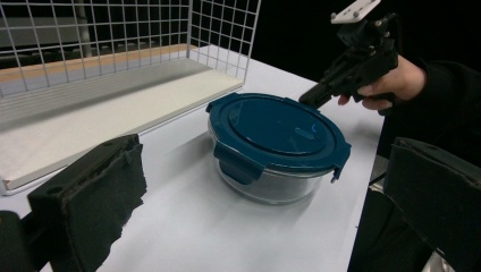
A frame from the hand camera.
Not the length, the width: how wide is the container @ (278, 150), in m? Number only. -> 0.139
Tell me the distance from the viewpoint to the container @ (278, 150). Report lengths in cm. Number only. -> 22.2
